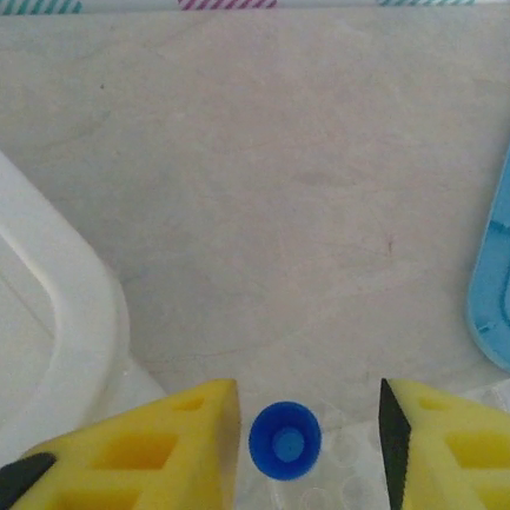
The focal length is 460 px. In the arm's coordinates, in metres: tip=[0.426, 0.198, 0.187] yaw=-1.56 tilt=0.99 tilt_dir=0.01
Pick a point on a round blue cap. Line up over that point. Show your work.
Round blue cap: pixel (286, 432)
Spot straight below the gripper: (310, 409)
Offset right in the picture ≈ -0.005 m
Offset up in the picture ≈ -0.004 m
Picture right, in the arm's axes = (cos(yaw), sin(yaw)) = (cos(-1.56), sin(-1.56)) = (0.011, -1.000)
Picture up, in the arm's axes = (-sin(yaw), cos(yaw)) = (1.000, 0.011)
Move = offset right × picture right + offset up × picture up = -0.005 × (0.011, -1.000) + (-0.004) × (1.000, 0.011) = (-0.004, 0.005) m
Goal = tip + move = (0.426, 0.198) + (-0.004, 0.005) = (0.422, 0.203) m
Length of the move = √((-0.004)² + 0.005²) = 0.006 m
Lined up before moving (within 0.02 m)? 0.006 < 0.02, so yes
